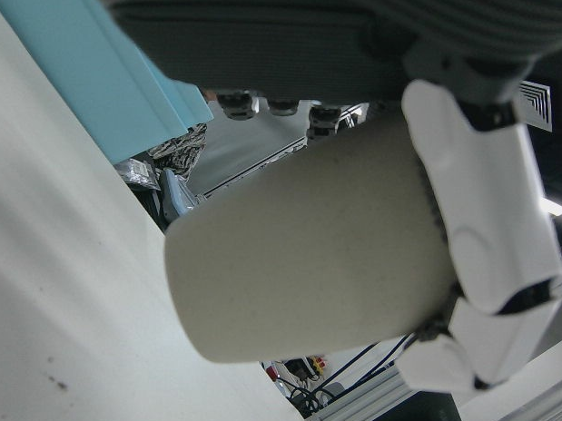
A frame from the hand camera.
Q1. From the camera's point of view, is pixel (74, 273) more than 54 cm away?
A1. No

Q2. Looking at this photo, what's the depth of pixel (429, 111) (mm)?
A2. About 75 mm

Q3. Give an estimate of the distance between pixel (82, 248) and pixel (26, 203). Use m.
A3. About 0.047 m

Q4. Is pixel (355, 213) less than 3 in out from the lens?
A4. No

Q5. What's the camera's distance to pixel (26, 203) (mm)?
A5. About 231 mm

